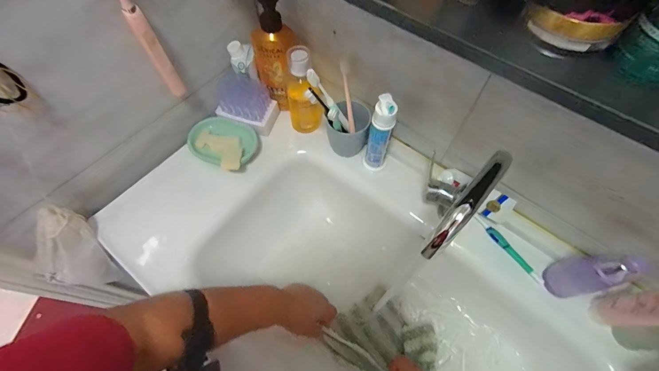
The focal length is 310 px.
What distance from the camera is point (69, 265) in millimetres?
530

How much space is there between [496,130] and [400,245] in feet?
0.97

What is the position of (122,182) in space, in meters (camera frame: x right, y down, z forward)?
(-0.401, -0.006, 0.598)

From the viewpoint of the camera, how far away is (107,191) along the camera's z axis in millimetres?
583

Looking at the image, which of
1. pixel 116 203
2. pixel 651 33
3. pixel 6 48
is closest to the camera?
pixel 651 33

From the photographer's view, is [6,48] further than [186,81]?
No

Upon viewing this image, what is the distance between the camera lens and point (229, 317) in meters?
0.42

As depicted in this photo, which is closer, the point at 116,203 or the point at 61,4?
the point at 61,4

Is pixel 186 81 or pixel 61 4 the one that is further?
pixel 186 81

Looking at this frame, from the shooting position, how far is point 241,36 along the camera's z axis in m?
0.61

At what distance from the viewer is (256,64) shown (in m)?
0.59

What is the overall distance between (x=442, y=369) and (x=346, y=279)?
0.24m

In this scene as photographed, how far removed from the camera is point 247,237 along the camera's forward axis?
609mm

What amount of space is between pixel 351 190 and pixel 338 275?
18.1cm

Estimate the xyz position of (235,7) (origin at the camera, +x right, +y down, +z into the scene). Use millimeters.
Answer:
(-174, -329, 571)

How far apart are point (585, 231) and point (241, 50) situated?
640mm

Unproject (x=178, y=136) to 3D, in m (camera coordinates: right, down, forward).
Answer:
(-0.313, -0.101, 0.641)

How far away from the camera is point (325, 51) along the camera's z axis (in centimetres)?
57.1

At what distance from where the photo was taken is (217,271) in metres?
0.58

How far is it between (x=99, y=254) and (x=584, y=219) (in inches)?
31.05

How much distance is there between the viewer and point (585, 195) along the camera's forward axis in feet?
1.36

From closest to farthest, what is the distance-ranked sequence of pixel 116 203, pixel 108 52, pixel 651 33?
1. pixel 651 33
2. pixel 108 52
3. pixel 116 203

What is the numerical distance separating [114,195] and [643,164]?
80.9 cm
